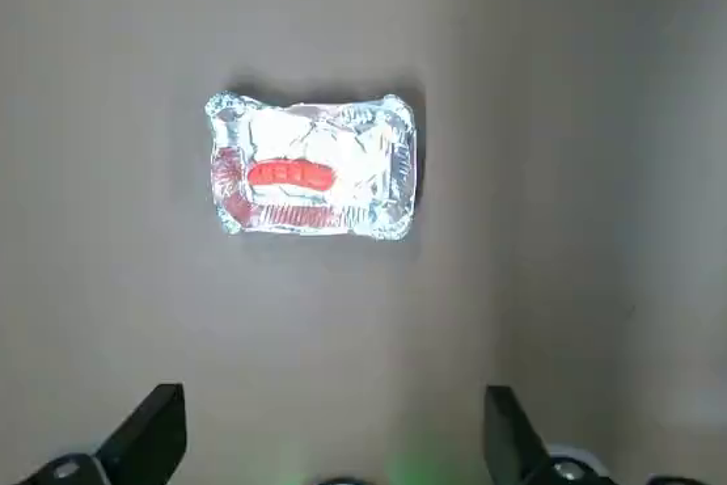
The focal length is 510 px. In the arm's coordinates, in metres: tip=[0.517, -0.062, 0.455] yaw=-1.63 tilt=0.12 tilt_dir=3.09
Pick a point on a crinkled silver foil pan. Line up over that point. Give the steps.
Crinkled silver foil pan: pixel (384, 161)
Going straight down, the gripper lands at: (364, 177)
Gap right in the image ≈ 0.023 m
Gap up in the image ≈ 0.018 m
Image right, in the arm's axes = (cos(yaw), sin(yaw)) = (cos(-1.63), sin(-1.63)) = (-0.059, -0.998)
Image up, in the arm's axes = (-sin(yaw), cos(yaw)) = (0.998, -0.059)
Move = gap right × image right + gap up × image up = 0.023 × (-0.059, -0.998) + 0.018 × (0.998, -0.059) = (0.017, -0.024) m
New position = tip + move = (0.517, -0.062) + (0.017, -0.024) = (0.534, -0.086) m
Distance to move = √(0.017² + (-0.024)²) = 0.029 m
Lined up before the move (within 0.02 m)? 0.029 ≥ 0.02, so no
